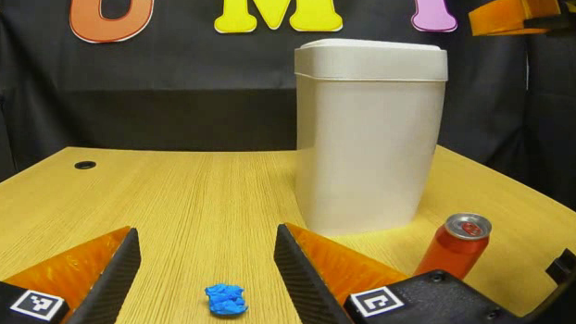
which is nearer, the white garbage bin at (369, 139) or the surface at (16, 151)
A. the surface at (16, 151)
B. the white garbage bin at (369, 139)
B. the white garbage bin at (369, 139)
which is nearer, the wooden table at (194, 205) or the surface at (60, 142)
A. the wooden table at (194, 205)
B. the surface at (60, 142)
A. the wooden table at (194, 205)
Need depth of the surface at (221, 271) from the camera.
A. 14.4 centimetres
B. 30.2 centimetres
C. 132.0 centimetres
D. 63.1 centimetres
B. 30.2 centimetres
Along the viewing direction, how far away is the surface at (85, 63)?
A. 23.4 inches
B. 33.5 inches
A. 23.4 inches
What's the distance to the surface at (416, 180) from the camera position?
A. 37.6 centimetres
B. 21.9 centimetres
A. 37.6 centimetres
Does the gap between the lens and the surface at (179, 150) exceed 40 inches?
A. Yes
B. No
B. No
